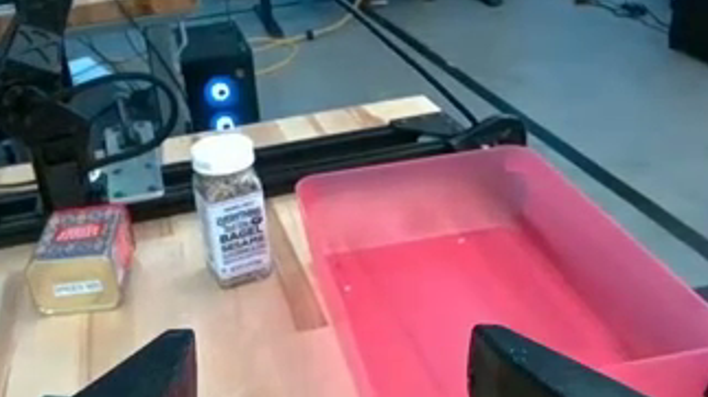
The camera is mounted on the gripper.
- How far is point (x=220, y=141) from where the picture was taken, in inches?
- 20.5 inches
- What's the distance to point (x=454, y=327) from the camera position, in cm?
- 50.9 centimetres
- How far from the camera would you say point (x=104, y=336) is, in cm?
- 50.2 centimetres
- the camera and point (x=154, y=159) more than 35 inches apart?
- No
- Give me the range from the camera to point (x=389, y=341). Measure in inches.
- 19.6 inches
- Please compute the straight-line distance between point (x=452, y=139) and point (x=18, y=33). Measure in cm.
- 42.1 centimetres
